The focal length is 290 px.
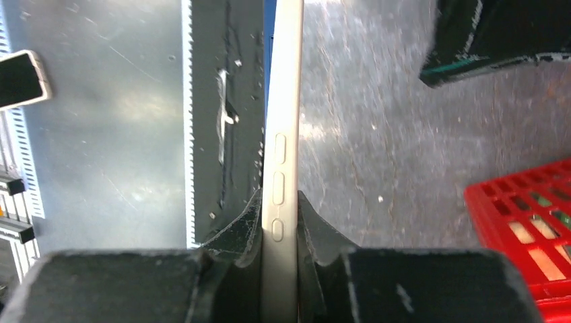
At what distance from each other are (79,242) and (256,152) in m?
0.455

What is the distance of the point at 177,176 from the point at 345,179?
271 mm

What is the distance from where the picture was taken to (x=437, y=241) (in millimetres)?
390

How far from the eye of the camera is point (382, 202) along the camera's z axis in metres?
0.395

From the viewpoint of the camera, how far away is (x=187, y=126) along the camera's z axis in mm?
441

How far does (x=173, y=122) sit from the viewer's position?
447 mm

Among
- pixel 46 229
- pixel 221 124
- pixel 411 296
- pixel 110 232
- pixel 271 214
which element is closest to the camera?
pixel 411 296

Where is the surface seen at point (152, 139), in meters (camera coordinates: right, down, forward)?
(-0.213, -0.037, 0.467)

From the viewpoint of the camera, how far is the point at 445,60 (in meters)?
0.165

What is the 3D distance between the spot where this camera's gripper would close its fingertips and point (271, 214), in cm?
5.3

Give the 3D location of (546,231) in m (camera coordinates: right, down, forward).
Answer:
(0.196, 0.052, 0.215)

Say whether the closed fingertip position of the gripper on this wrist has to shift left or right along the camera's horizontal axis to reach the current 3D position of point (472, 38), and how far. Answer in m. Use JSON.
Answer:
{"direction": "right", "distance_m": 0.098}

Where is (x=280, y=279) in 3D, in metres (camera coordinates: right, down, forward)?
(-0.001, 0.037, 0.092)

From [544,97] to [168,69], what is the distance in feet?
1.539

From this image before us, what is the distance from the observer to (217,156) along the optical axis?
0.443 m

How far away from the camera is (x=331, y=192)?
412 mm

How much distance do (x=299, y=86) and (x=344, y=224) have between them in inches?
13.46

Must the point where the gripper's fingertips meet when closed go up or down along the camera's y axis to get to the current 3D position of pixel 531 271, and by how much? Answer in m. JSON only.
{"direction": "down", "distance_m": 0.052}

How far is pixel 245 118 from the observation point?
1.356 ft

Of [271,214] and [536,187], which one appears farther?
[536,187]

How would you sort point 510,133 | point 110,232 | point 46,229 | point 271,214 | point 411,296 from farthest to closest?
point 46,229, point 110,232, point 510,133, point 271,214, point 411,296

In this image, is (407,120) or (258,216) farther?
(407,120)

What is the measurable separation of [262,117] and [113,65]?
253mm

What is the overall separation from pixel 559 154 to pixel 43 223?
0.877 metres

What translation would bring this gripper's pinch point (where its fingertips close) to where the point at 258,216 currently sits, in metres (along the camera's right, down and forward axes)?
(-0.007, 0.002, -0.044)

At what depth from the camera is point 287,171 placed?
0.328 ft

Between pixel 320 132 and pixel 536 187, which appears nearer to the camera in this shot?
pixel 536 187
